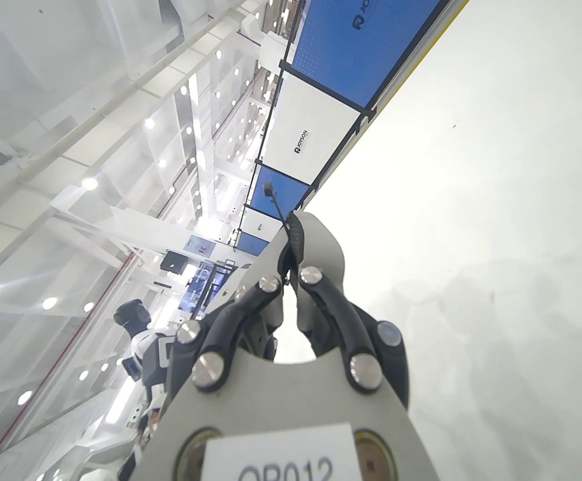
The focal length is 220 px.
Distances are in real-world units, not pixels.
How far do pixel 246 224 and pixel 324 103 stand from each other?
2.94 metres

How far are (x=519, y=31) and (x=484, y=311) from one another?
0.818 ft

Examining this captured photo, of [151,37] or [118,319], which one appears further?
[151,37]

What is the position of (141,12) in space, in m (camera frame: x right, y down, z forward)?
(-3.452, -4.879, 4.527)

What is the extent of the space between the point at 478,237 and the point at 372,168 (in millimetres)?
230

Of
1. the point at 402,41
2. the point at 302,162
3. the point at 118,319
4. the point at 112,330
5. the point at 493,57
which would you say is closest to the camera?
the point at 493,57

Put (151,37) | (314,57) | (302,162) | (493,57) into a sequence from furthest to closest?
(151,37)
(302,162)
(314,57)
(493,57)

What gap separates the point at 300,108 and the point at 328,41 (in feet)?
2.06

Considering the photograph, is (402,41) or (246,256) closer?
(402,41)

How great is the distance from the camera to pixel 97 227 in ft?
14.54

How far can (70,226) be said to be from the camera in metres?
4.40

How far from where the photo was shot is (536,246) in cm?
11.8

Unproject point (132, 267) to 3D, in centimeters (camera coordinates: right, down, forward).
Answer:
(-474.9, 110.6, 592.0)

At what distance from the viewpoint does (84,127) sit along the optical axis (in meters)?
4.18

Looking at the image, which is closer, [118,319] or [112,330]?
[118,319]

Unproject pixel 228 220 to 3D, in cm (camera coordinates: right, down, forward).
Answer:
(-211.1, -30.4, 672.2)

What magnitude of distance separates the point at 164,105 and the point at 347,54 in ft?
18.30

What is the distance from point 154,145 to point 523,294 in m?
7.12

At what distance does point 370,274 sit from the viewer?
251 mm

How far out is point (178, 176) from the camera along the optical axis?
6.61 meters

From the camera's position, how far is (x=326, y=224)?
46.5cm

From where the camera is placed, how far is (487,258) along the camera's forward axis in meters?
0.14

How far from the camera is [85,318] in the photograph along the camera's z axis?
214.93 inches
